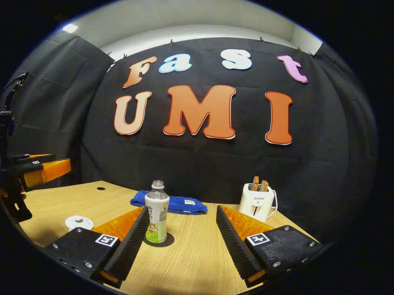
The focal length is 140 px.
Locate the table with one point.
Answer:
(196, 254)

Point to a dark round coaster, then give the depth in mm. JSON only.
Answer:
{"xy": [166, 241], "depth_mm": 273}

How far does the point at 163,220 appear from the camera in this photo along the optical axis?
26.3 cm

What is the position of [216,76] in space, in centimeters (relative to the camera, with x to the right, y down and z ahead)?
(12.1, -45.3, 62.9)

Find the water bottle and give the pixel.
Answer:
[157,213]

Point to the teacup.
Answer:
[79, 223]

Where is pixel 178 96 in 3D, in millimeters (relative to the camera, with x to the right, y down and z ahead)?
(-94, -317, 654)

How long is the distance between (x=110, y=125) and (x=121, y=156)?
0.881ft

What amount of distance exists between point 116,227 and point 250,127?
60.6cm

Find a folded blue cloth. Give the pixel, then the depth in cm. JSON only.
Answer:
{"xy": [173, 204], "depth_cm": 50.8}

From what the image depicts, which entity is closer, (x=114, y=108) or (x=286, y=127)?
(x=286, y=127)

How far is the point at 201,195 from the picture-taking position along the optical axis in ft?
2.023

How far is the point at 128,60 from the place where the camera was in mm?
867

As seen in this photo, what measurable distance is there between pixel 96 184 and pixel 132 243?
83.6cm

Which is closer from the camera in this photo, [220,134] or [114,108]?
[220,134]

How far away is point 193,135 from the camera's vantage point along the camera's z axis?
0.620 m

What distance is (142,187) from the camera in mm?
680

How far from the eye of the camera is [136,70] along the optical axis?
2.611 ft

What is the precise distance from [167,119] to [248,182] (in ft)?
1.747

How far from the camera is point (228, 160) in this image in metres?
0.582

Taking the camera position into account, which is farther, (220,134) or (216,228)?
(220,134)

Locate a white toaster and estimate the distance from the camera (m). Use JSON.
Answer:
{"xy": [257, 200], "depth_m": 0.362}

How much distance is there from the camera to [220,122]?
1.943 ft
